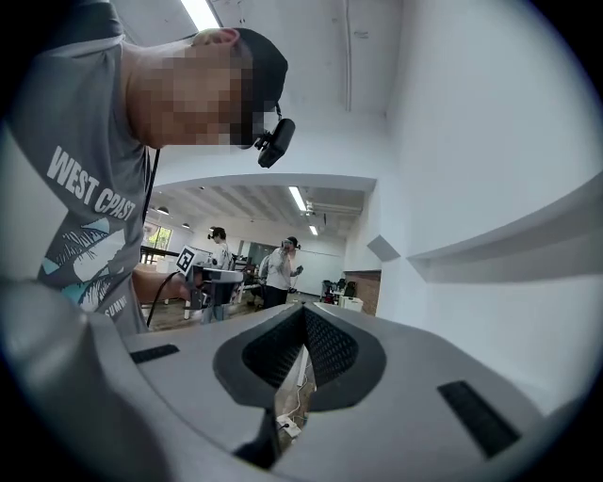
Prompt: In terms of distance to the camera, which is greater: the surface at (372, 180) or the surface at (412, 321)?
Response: surface at (372, 180)

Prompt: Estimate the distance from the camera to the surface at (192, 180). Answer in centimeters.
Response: 157

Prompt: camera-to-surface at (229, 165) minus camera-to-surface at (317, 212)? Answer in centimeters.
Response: -221

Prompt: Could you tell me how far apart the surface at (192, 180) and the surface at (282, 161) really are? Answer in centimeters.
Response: 131

